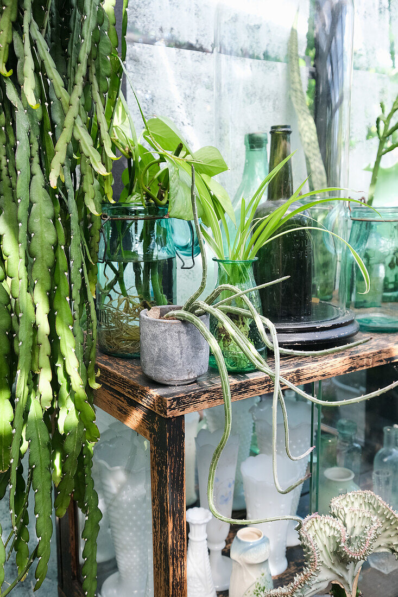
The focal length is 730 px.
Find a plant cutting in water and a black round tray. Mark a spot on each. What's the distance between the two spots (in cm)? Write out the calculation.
Plant cutting in water: at (147, 231), depth ≈ 101.7 cm
Black round tray: at (319, 328), depth ≈ 105.4 cm
Gap in the image plane ≈ 28.2 cm
Depth gap = 105.4 - 101.7 = 3.7 cm
Distance = √(gap in the image plane² + depth gap²) = √(28.2² + 3.7²) = 28.4 cm
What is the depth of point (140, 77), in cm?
124.9
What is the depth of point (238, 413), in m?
1.18
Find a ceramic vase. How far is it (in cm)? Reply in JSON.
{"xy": [220, 499], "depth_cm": 112.3}
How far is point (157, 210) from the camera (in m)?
1.01
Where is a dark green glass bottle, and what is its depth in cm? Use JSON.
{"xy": [284, 246], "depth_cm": 106.4}
